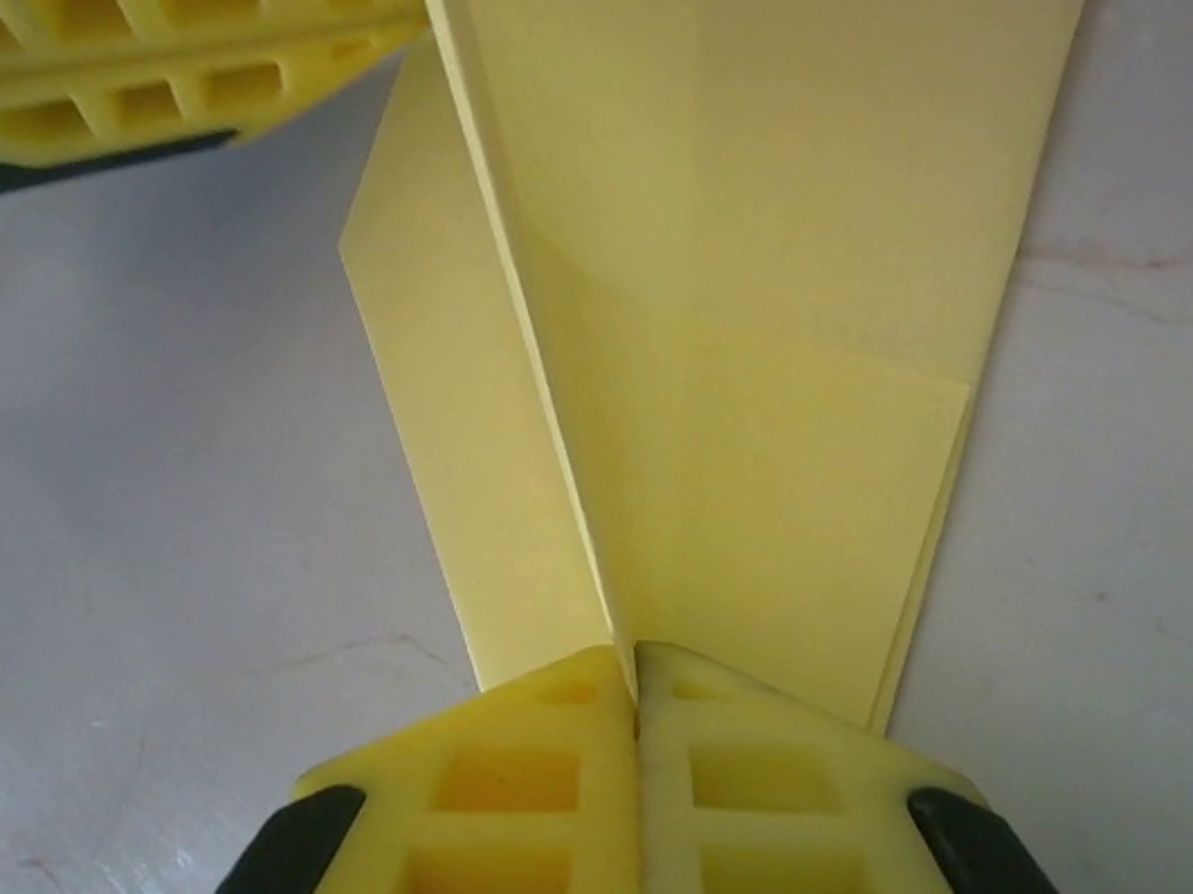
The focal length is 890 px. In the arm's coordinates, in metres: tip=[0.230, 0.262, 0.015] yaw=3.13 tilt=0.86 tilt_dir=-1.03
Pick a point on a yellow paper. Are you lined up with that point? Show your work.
Yellow paper: pixel (756, 68)
Going straight down, the gripper lands at: (661, 688)
Error right in the picture ~ 0.015 m
Error up in the picture ~ 0.070 m
Picture right, in the arm's axes = (cos(yaw), sin(yaw)) = (cos(3.13), sin(3.13)) = (-1.000, 0.012)
Picture up, in the arm's axes = (-sin(yaw), cos(yaw)) = (-0.012, -1.000)
Move = error right * picture right + error up * picture up = 0.015 * (-1.000, 0.012) + 0.070 * (-0.012, -1.000) = (-0.016, -0.070) m
Goal = tip + move = (0.230, 0.262) + (-0.016, -0.070) = (0.214, 0.192) m
Length of the move = sqrt((-0.016)**2 + (-0.070)**2) = 0.072 m
Lined up (within 0.02 m)? 0.072 >= 0.02, so no
